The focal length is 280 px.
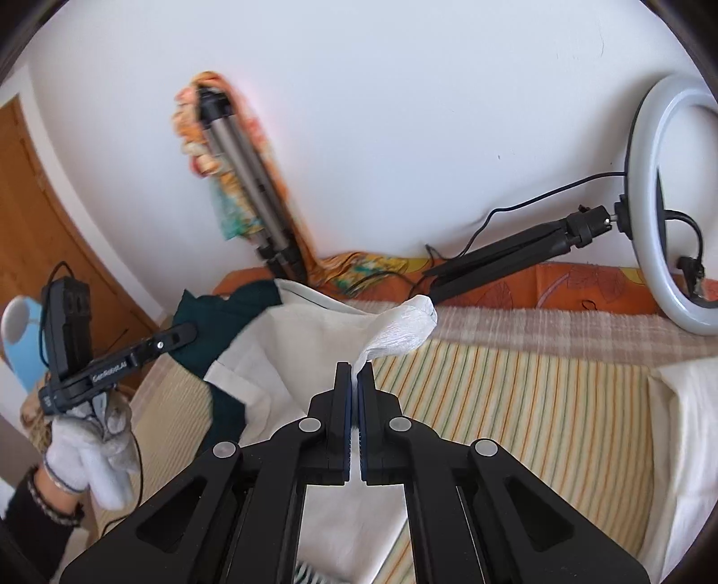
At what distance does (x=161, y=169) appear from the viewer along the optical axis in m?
0.360

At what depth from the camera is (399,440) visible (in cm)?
7.3

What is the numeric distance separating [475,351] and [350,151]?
0.223 m

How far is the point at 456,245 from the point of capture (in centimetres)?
29.4

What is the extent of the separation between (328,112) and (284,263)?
208 mm

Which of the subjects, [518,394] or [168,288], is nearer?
[518,394]

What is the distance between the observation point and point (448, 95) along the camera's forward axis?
0.563 ft

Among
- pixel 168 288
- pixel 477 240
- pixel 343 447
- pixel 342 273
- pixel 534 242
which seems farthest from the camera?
pixel 168 288

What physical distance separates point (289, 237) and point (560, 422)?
34.1 cm

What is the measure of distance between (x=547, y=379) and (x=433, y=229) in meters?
0.194

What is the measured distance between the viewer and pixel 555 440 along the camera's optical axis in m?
0.135

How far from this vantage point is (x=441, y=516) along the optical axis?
44mm

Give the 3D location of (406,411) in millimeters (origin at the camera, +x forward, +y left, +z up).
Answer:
(205, -37, -90)

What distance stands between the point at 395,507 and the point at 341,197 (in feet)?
1.007

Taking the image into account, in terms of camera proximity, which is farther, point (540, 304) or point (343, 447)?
point (540, 304)

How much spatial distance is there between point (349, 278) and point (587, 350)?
0.921ft

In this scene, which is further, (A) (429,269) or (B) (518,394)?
(A) (429,269)

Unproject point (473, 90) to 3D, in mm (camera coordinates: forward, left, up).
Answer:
(159, -91, 165)

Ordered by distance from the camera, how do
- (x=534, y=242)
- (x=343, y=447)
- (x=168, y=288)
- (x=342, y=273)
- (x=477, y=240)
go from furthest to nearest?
1. (x=168, y=288)
2. (x=342, y=273)
3. (x=477, y=240)
4. (x=534, y=242)
5. (x=343, y=447)

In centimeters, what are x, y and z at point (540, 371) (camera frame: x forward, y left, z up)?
(17.4, -14.0, -5.7)

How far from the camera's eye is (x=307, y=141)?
0.255 metres

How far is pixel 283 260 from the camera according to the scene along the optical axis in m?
0.355

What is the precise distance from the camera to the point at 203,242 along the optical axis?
506mm
